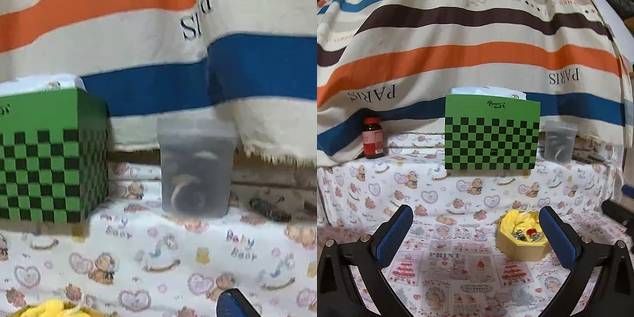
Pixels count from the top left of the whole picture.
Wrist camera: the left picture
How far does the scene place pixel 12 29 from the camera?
374mm

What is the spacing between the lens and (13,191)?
25.9 cm

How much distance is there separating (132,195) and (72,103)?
0.17 meters

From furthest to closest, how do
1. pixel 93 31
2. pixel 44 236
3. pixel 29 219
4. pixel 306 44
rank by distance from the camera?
pixel 93 31, pixel 44 236, pixel 29 219, pixel 306 44

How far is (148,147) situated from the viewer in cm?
37.3

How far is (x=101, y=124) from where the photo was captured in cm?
34.7

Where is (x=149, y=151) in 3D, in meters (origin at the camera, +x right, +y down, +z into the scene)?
(-0.012, -0.010, 0.402)

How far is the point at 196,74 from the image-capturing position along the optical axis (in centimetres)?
36.7

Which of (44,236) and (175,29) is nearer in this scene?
(44,236)

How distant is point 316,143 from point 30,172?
10.39 inches

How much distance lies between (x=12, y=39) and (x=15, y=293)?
1.241 feet

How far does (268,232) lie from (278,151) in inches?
3.57

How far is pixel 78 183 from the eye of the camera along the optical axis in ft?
0.84

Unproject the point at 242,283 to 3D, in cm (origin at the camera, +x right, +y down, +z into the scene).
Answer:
(9.5, 12.7, 27.3)

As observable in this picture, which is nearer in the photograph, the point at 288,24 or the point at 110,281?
the point at 288,24

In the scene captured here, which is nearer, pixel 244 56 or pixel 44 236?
pixel 244 56

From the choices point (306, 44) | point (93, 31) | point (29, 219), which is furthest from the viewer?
point (93, 31)

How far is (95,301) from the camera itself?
28.4cm

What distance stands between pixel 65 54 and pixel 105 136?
0.430 feet

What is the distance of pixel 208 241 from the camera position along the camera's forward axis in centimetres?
27.2

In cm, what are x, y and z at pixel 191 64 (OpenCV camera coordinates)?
(4.8, -12.6, 36.6)

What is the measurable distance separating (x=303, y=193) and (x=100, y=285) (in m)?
0.31

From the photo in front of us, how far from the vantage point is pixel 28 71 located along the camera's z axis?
390 millimetres
